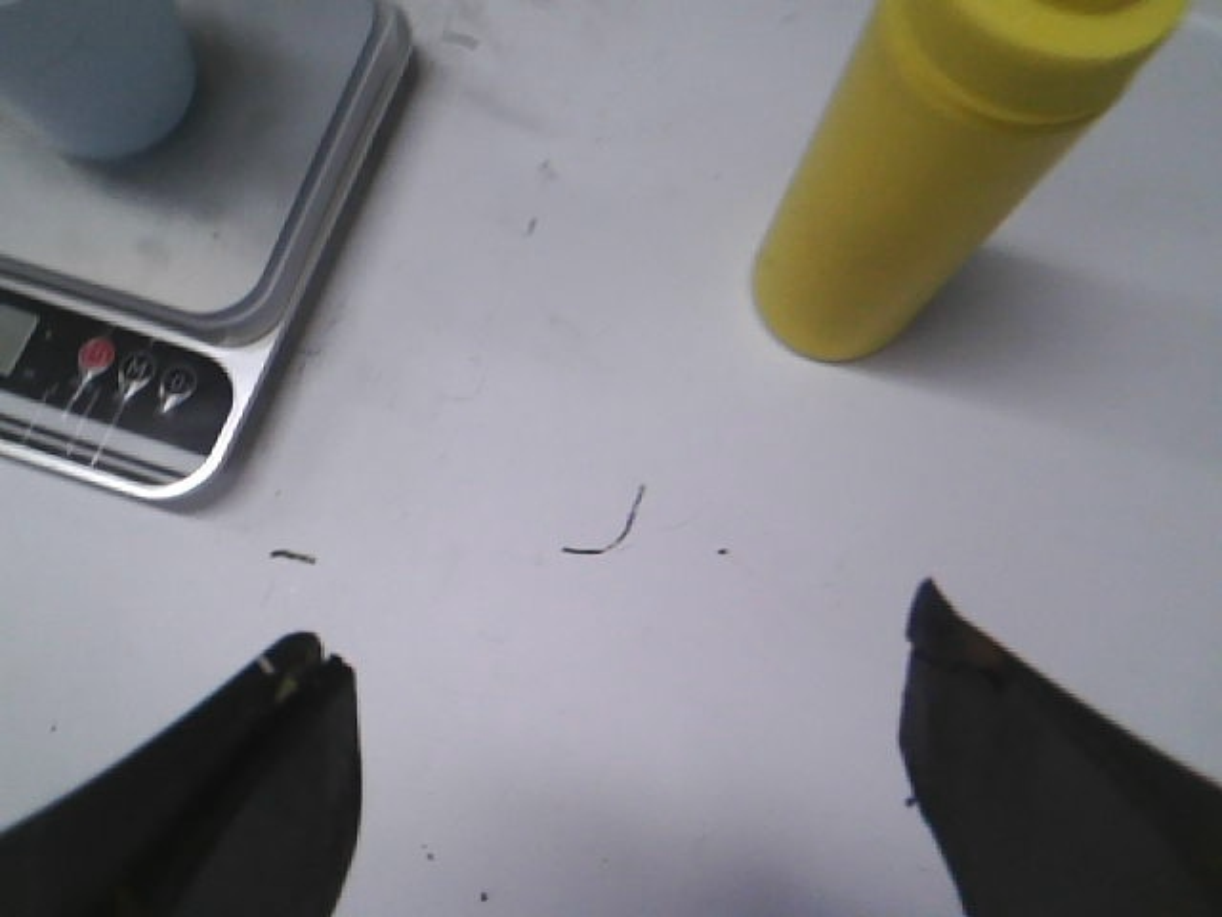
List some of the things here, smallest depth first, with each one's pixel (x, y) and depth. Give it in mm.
- yellow bottle: [944, 115]; 210 mm
- digital kitchen scale: [147, 300]; 306 mm

